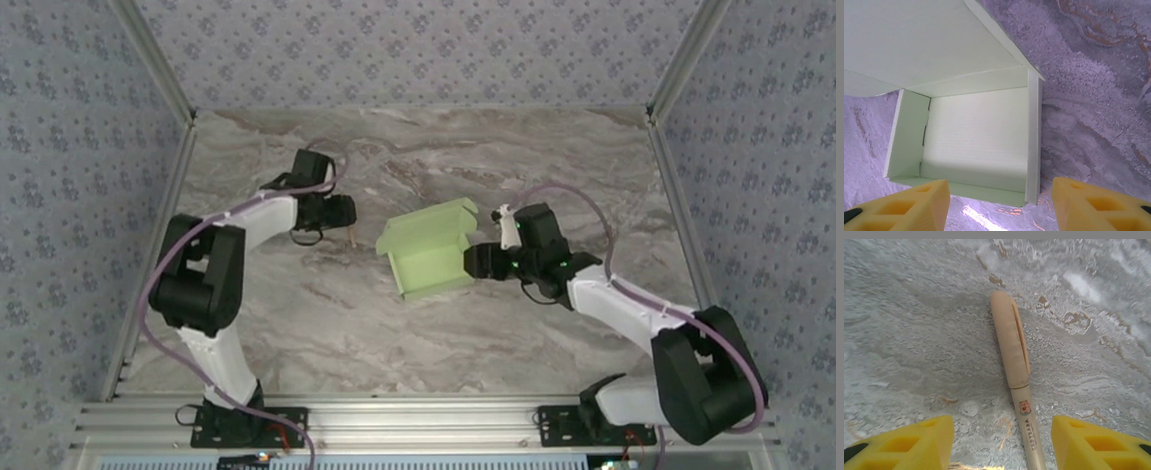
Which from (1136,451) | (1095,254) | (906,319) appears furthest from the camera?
(1095,254)

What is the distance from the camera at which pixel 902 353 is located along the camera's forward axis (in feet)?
0.360

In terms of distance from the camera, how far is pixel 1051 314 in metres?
0.130

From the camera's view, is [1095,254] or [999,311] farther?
[1095,254]

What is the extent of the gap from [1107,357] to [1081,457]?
0.330 ft

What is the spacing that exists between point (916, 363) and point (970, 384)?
0.034 metres

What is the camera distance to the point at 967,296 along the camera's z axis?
4.64 inches

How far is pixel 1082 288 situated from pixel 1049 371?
0.210 feet

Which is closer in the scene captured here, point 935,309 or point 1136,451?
point 1136,451

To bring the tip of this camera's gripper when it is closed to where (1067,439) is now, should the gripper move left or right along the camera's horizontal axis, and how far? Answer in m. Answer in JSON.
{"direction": "right", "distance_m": 0.025}

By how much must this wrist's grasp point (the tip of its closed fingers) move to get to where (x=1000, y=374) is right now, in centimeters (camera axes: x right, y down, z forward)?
(-0.1, -2.2, 2.9)

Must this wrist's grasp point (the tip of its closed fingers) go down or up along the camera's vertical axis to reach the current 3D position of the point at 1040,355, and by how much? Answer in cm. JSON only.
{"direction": "up", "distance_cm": 3.4}

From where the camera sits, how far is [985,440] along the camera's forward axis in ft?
0.393

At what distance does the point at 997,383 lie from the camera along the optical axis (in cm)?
12.2

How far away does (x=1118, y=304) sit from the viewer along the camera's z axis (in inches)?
5.57

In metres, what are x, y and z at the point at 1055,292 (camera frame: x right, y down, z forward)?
(0.039, -0.043, 0.131)

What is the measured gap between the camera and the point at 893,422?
0.109 metres

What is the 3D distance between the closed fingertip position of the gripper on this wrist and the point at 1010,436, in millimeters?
36

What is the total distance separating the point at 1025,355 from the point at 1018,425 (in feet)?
0.152

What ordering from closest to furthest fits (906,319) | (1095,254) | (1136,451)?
(1136,451) < (906,319) < (1095,254)

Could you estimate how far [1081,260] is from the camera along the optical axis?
13.5 centimetres

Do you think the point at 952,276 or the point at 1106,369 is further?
the point at 1106,369

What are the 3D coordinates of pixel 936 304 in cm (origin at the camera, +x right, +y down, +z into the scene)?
(-3.8, -3.0, 11.4)

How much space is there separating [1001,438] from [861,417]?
3.26 inches

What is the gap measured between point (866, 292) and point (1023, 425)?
0.394ft

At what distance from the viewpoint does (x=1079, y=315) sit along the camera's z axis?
0.134m

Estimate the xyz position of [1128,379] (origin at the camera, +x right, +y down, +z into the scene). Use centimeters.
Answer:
(9.9, 1.9, 14.3)
